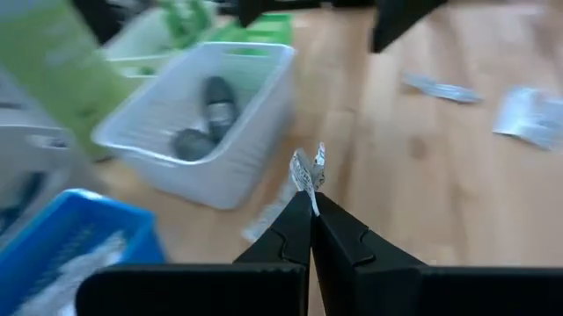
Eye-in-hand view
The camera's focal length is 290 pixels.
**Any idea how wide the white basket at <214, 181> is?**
Approx. 20.7 cm

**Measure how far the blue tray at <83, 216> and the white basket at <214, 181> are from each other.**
Approx. 14.7 cm

